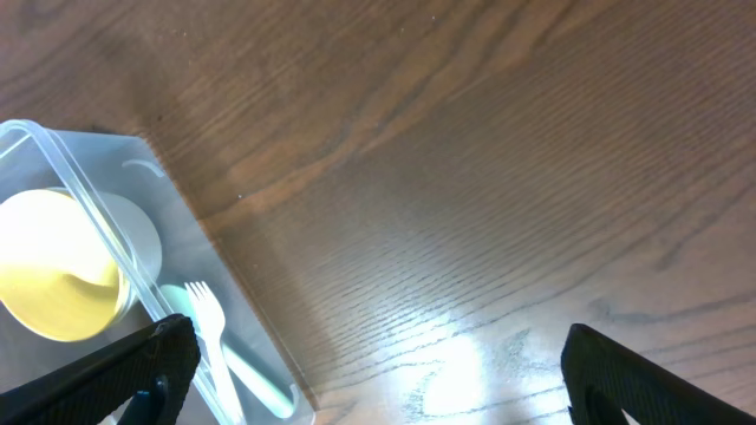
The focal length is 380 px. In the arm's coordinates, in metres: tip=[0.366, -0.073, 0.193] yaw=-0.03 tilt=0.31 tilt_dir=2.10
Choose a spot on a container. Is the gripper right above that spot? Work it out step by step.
Container: at (96, 164)
Where the gripper would land: (421, 213)
Error right in the picture ≈ -0.256 m
Error up in the picture ≈ 0.035 m
Picture right, in the arm's axes = (cos(yaw), sin(yaw)) = (cos(-0.03), sin(-0.03)) = (1.000, -0.030)
Picture up, in the arm's axes = (-sin(yaw), cos(yaw)) = (0.030, 1.000)
Move = error right × picture right + error up × picture up = -0.256 × (1.000, -0.030) + 0.035 × (0.030, 1.000) = (-0.255, 0.043) m
Goal = tip + move = (0.366, -0.073) + (-0.255, 0.043) = (0.111, -0.030) m
Distance to move = √((-0.255)² + 0.043²) = 0.259 m
Lined up (within 0.02 m)? 0.259 ≥ 0.02, so no
